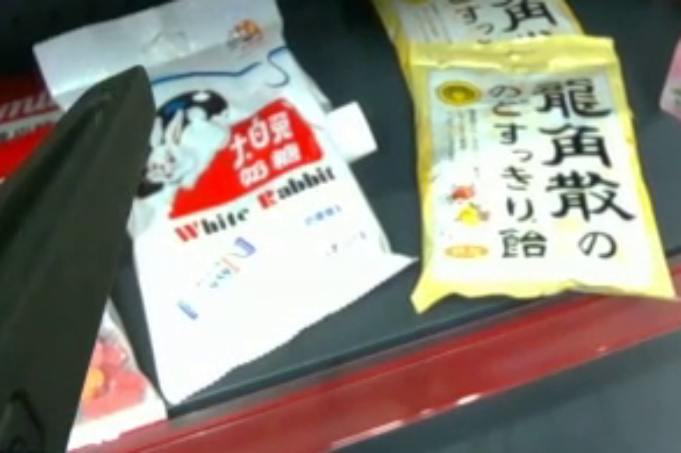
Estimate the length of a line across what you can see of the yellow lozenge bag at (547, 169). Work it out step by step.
Actual size ≈ 12.1 cm
Edges: (419, 177), (637, 165)
Size in the image = √((637 − 419)² + (177 − 165)²) = 218 px
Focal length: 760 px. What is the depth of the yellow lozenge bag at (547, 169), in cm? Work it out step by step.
Depth = focal length × actual size ÷ size in the image = 760 × 12.1 ÷ 218 = 42.2 cm
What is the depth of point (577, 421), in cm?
73.2
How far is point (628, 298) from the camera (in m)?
0.40
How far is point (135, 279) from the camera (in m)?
0.38
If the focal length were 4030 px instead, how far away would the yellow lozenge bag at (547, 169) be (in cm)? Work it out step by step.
Depth = focal length × actual size ÷ size in the image = 4030 × 12.1 ÷ 218 = 223.7 cm
